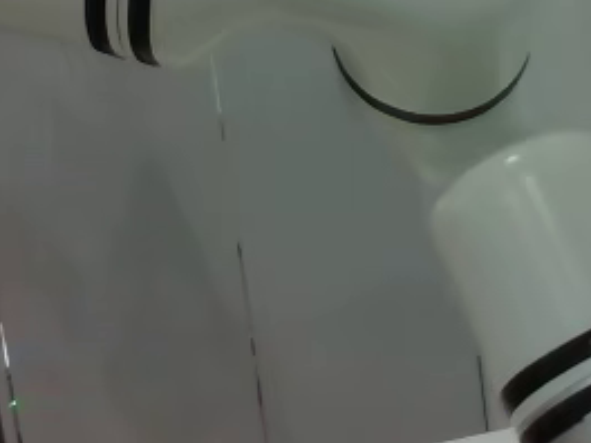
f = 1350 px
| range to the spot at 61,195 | 2.10 m |
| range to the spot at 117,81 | 2.07 m |
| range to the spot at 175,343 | 2.17 m |
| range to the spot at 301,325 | 2.19 m |
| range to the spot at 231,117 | 2.10 m |
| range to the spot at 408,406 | 2.25 m |
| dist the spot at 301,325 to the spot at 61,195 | 0.42 m |
